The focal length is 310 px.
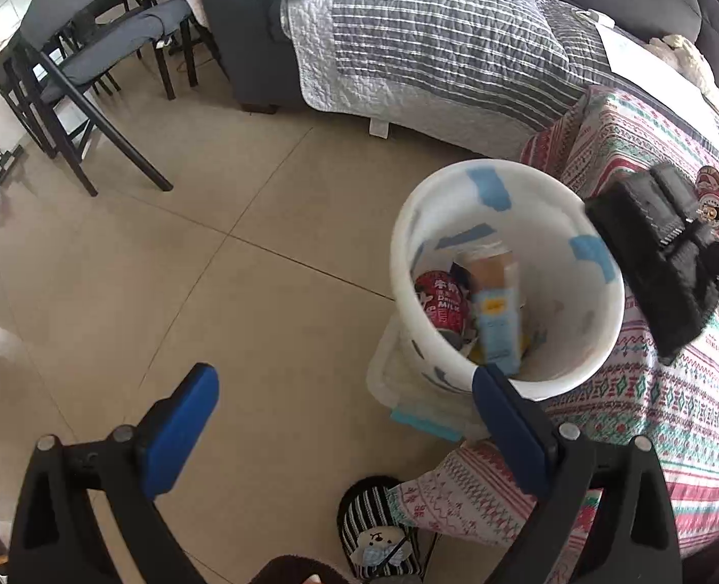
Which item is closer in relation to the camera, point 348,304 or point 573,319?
point 573,319

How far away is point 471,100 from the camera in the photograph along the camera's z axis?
1.511ft

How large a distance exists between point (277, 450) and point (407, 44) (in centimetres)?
70.8

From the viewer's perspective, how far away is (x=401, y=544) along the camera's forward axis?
306 millimetres

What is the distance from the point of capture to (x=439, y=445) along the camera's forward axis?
421 millimetres

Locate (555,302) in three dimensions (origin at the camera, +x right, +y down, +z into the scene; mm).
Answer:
(198, 12, 270)

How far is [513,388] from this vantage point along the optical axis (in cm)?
8.7

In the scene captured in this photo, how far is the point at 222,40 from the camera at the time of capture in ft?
1.752

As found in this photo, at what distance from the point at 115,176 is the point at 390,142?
0.864 metres

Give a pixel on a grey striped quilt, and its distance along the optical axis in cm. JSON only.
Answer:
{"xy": [409, 48], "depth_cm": 42.1}

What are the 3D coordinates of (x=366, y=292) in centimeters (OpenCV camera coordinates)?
(1.1, 0.0, 52.6)

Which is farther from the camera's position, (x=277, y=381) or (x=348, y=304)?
(x=348, y=304)

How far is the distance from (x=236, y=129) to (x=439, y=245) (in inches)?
28.88

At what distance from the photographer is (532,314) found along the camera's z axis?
313 millimetres

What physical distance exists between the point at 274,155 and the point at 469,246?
0.558 meters

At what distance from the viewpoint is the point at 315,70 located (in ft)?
1.741

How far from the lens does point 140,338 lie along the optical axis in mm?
508

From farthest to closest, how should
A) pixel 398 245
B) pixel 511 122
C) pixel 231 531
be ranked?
pixel 511 122 → pixel 231 531 → pixel 398 245
